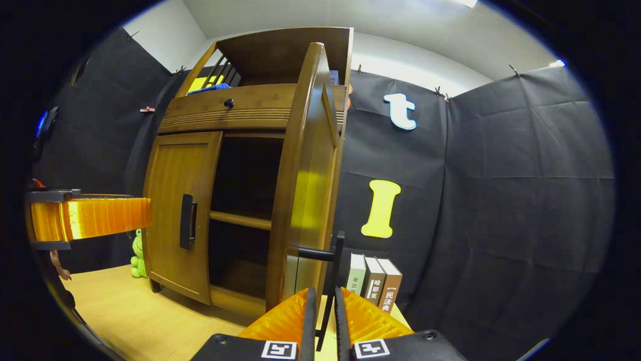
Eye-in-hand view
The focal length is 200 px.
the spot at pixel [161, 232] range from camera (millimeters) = 407
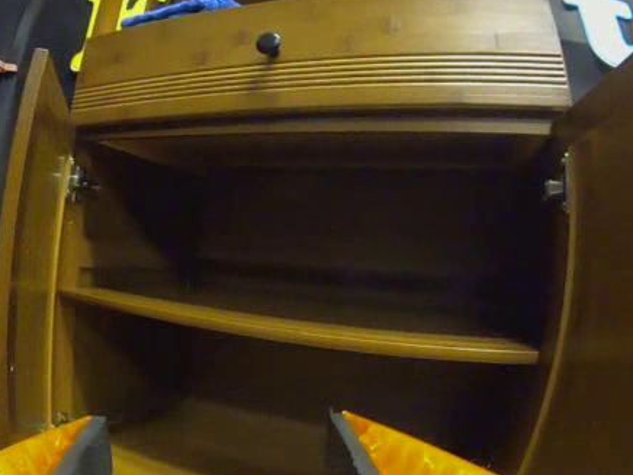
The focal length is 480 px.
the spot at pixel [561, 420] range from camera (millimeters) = 294
